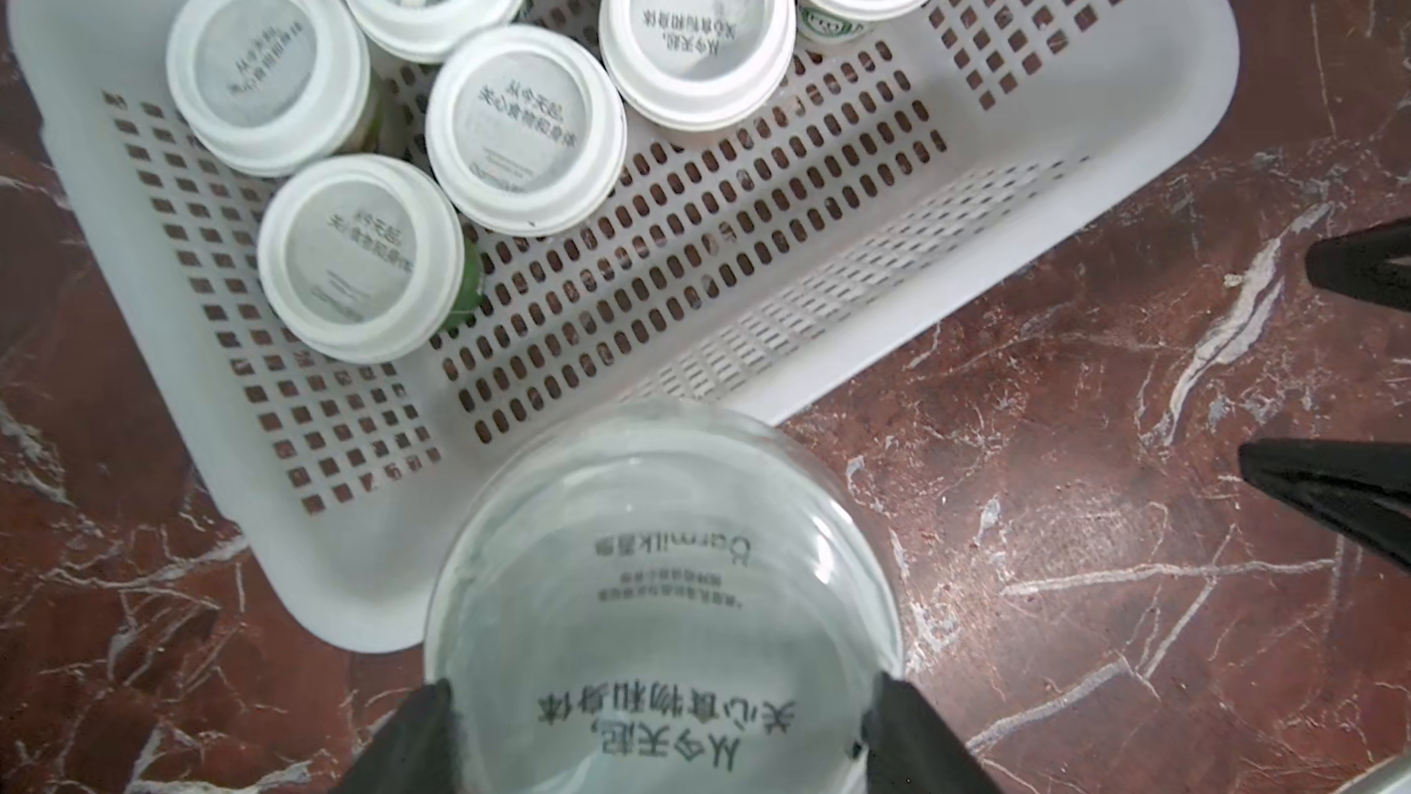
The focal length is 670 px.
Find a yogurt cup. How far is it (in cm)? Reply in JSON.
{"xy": [662, 583], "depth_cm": 9.0}
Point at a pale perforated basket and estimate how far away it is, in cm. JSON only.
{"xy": [1129, 77], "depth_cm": 23.0}
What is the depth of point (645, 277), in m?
0.313
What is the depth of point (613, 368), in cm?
31.2
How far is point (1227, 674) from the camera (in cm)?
29.7
